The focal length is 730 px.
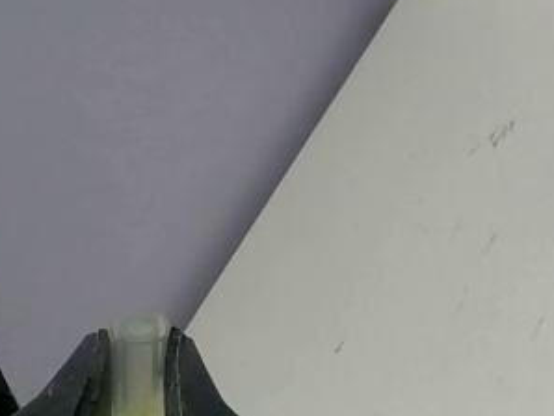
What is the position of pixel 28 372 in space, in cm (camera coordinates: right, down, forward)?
(-25.5, 16.9, 71.8)

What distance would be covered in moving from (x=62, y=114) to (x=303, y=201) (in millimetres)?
260

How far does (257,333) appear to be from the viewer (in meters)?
0.694

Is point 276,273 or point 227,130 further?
point 227,130

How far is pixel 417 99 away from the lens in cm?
73.2

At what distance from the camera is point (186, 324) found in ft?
2.644

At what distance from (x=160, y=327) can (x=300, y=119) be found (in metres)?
0.726

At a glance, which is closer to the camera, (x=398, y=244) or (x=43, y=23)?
(x=398, y=244)

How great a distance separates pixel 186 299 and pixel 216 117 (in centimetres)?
20.2

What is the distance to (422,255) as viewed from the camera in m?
0.606

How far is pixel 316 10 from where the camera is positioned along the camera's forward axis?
0.844 m

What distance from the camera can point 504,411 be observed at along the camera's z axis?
0.480 metres

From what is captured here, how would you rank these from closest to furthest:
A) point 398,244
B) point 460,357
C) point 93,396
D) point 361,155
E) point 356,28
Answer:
1. point 93,396
2. point 460,357
3. point 398,244
4. point 361,155
5. point 356,28

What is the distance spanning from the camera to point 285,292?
69.9 cm

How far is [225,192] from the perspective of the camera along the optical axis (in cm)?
81.4

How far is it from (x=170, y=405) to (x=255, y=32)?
73.6 centimetres

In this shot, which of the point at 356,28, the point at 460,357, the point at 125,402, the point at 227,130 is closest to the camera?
the point at 125,402

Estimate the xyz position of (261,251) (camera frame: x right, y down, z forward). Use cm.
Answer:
(-1.8, 4.6, 76.7)

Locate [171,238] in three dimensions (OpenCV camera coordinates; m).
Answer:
(-0.115, 0.033, 0.786)

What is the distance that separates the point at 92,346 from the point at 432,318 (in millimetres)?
459

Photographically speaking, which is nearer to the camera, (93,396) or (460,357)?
(93,396)

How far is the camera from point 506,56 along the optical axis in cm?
67.9

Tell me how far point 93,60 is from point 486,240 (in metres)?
0.403
